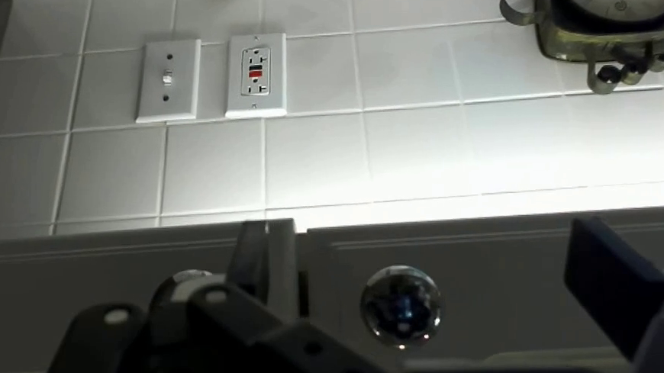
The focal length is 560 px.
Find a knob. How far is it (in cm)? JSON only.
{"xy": [399, 296], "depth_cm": 20.8}
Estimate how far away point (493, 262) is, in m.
0.23
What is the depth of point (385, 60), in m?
0.64
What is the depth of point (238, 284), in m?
0.12
